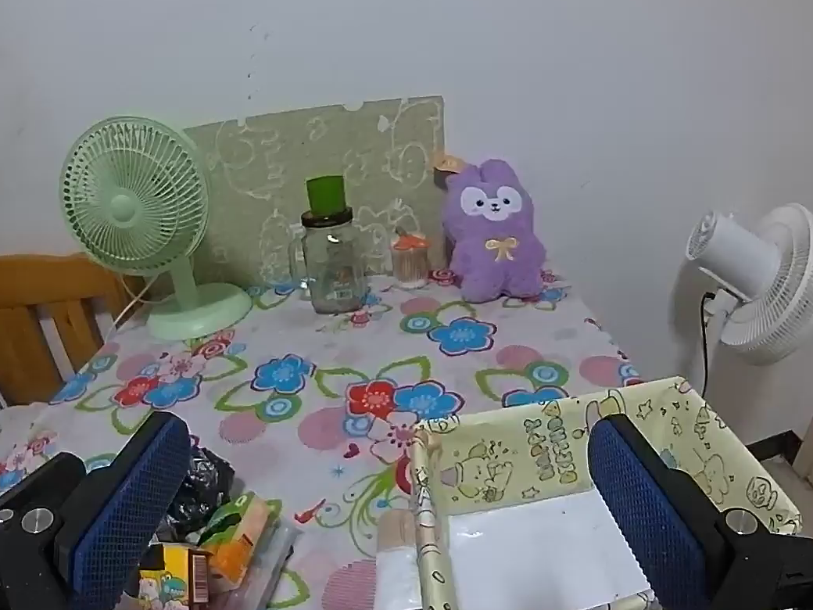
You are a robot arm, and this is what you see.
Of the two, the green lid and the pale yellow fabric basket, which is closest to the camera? The pale yellow fabric basket.
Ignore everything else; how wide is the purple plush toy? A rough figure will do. 121 mm.
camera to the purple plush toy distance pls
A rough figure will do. 665 mm.
